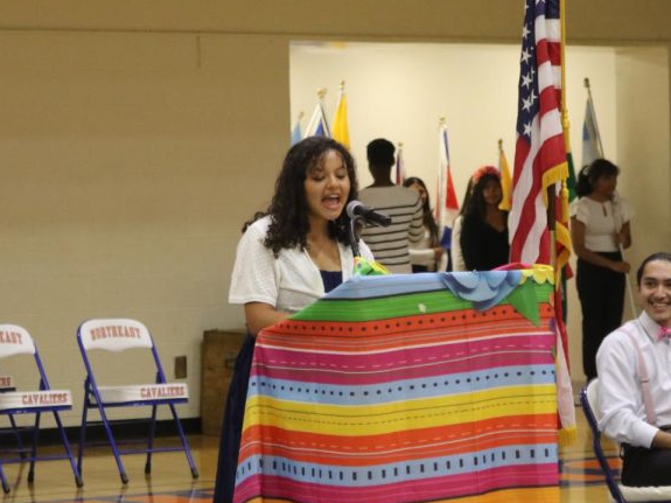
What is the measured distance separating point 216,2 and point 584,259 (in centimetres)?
294

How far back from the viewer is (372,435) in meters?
4.83

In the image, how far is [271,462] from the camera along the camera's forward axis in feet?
16.2

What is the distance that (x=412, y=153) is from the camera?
54.0ft

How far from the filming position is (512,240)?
579cm

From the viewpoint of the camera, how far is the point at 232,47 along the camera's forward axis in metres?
12.7

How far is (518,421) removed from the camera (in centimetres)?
491

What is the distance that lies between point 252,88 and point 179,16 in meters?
0.65

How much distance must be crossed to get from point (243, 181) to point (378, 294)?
799 centimetres

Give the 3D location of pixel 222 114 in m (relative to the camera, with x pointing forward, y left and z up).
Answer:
(12.71, 0.71, 0.86)

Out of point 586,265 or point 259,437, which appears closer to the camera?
point 259,437

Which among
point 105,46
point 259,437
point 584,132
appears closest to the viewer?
point 259,437

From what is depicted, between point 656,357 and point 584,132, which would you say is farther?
point 584,132

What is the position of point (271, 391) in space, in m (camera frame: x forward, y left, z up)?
(4.94, 0.16, -0.34)

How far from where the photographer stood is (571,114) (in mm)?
15524

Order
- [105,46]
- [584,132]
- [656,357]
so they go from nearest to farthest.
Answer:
[656,357] → [105,46] → [584,132]

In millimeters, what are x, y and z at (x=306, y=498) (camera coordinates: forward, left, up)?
(4895, 71, -601)

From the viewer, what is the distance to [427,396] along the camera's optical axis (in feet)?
16.0

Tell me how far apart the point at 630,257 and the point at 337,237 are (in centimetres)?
949

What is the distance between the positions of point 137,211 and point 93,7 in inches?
50.3

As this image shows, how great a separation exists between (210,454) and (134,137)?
6.86ft

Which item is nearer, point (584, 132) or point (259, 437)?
point (259, 437)

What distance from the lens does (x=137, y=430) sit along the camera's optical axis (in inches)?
496
